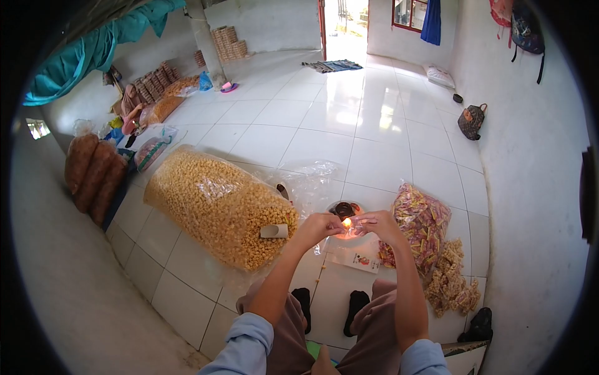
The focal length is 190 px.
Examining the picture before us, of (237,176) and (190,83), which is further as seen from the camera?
(190,83)

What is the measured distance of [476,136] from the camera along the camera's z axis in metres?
1.100

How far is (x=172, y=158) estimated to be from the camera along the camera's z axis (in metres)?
0.828

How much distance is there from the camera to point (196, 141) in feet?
4.448

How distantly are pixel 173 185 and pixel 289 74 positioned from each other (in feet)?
5.953

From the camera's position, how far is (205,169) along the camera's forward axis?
0.805 meters

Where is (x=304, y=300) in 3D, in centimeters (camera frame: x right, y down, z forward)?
(0.8, 42.6, 69.3)

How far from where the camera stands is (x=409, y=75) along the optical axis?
6.139 feet

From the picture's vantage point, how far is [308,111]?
4.766 feet

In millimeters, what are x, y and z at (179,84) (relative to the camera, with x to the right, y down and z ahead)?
(-1996, -1802, 2256)

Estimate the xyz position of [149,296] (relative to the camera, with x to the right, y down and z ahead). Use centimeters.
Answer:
(-88.1, 58.3, 71.4)

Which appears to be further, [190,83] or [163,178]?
[190,83]

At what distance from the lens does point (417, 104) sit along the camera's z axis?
1.528 meters

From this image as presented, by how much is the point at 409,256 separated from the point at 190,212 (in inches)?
32.20

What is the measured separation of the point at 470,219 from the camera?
814 millimetres

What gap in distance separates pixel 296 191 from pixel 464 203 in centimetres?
102.8

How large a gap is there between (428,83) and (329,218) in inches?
97.40

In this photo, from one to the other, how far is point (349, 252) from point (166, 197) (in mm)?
876

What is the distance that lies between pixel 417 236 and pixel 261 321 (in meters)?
0.735

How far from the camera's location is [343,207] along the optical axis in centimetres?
83.8
